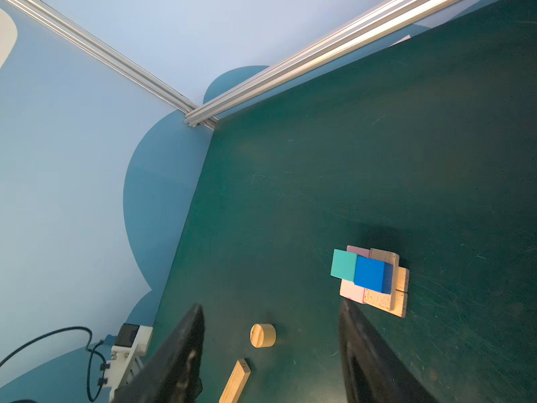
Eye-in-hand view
From the viewpoint of someone facing the lens, which side is the tan cylinder at x=263, y=332 on when compared to the teal cube at x=344, y=259, left or right? Return JSON.
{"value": "right"}

Camera's-eye view: which sideways move, right or left, would carry the gripper clear of the teal cube at x=344, y=259? Return JSON.
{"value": "left"}

If y grows downward from the top of the photo, does the tan cylinder at x=263, y=332 have a bigger y than the teal cube at x=344, y=259? Return JSON.
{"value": "yes"}

